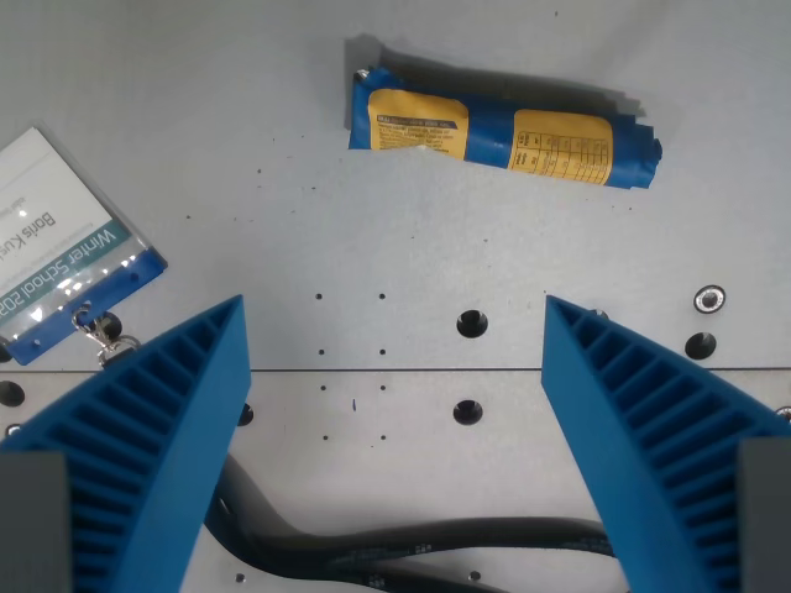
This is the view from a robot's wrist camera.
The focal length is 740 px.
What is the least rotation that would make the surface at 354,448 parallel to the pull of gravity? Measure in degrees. 90
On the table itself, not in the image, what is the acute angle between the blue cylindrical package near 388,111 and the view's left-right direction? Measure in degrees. 8
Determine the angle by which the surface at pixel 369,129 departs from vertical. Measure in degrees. 62
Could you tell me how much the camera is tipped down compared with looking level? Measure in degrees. 65
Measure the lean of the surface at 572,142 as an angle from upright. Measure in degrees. 58
